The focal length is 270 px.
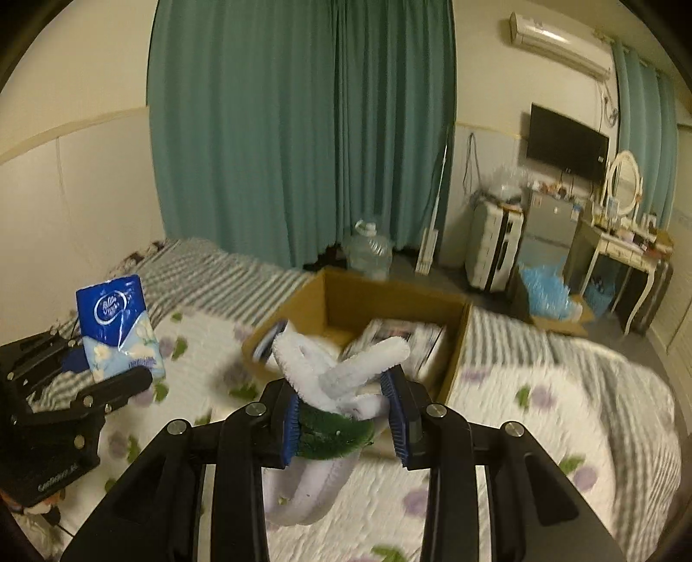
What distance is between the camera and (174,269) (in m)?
0.576

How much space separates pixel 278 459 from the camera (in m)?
0.064

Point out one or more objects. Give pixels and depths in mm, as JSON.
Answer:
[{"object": "fuzzy white-and-green plush", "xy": [333, 389], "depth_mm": 98}, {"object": "open cardboard box", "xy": [459, 346], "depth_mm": 272}]

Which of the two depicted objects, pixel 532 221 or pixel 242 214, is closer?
pixel 242 214

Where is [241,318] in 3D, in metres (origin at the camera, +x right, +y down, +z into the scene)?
(-0.184, 0.052, 0.446)

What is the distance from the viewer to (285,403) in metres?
0.084

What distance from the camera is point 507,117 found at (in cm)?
134.7

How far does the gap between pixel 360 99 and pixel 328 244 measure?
1252 millimetres

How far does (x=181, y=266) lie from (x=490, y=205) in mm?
1624

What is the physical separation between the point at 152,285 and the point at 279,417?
58.6cm

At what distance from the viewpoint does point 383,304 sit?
37.7cm

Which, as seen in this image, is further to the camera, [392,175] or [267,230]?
[392,175]

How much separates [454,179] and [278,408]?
6.782 ft

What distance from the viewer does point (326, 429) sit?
0.105 metres

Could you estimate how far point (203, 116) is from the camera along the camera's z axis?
79.2 centimetres

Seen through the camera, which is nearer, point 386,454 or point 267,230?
point 386,454

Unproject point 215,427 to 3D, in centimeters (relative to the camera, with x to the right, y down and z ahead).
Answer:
(-4.2, 4.4, 7.0)

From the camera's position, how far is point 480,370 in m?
0.352
